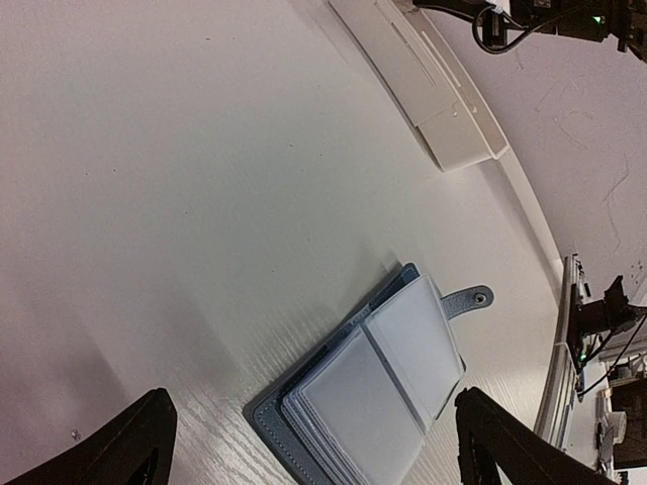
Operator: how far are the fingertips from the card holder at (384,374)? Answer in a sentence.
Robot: It's 11.0 cm.
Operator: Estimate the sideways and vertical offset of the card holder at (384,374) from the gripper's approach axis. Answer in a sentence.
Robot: You'd move 4.2 cm to the right and 6.7 cm down.
